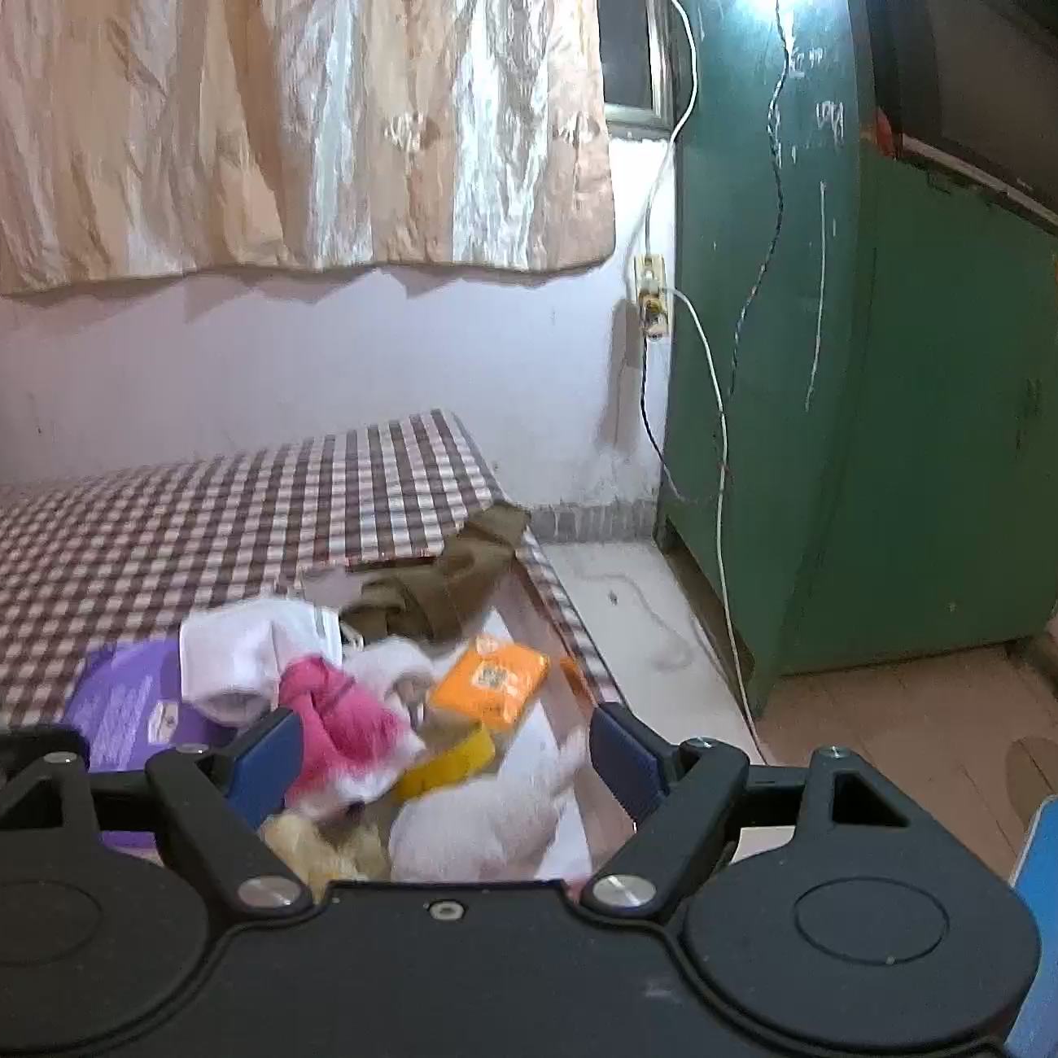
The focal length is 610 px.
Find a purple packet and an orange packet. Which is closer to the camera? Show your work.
Purple packet: at (138, 709), depth: about 28.2 cm
Orange packet: at (492, 676), depth: about 36.3 cm
Compare the depths: 28.2 < 36.3
Closer: purple packet
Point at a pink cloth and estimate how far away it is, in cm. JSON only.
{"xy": [338, 721], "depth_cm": 29.3}
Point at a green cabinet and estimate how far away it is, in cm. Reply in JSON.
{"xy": [891, 408], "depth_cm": 60.2}
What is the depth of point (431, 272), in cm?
107.9
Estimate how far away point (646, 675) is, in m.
1.032
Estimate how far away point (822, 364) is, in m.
0.628
